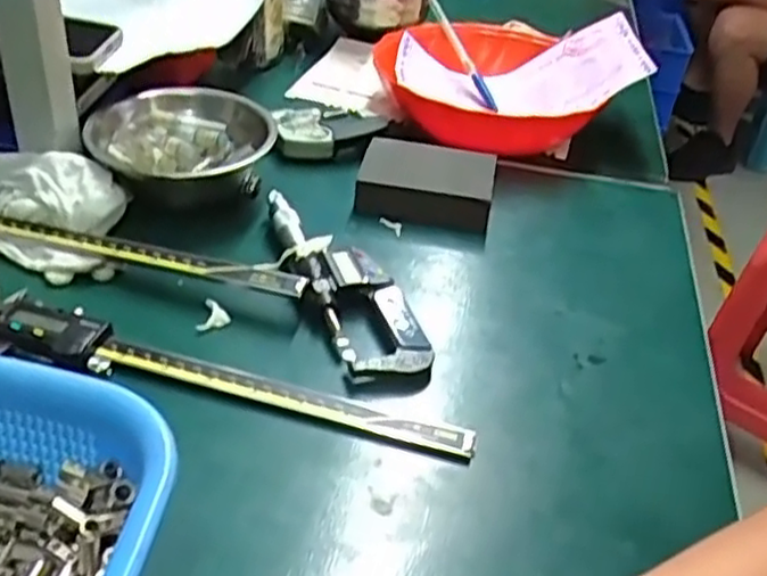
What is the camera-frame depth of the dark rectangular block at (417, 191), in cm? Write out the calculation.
Opposite edges: (357, 172), (493, 194)
Real size parallel to the image plane ~ 10.0 cm
Apparent size = sqrt((493 - 357)**2 + (194 - 172)**2) = 138 px
Focal length ~ 800 px
Distance from the camera = focal length * real size / apparent size = 800 * 10.0 / 138 = 58.0 cm
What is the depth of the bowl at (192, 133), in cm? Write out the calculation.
Opposite edges: (81, 133), (277, 133)
Real size parallel to the image plane ~ 13.8 cm
Apparent size = 277 - 81 = 196 px
Distance from the camera = focal length * real size / apparent size = 800 * 13.8 / 196 = 56.3 cm
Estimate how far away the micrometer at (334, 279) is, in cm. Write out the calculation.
Opposite edges: (274, 189), (379, 374)
Real size parallel to the image plane ~ 12.9 cm
Apparent size = sqrt((379 - 274)**2 + (374 - 189)**2) = 213 px
Distance from the camera = focal length * real size / apparent size = 800 * 12.9 / 213 = 48.5 cm
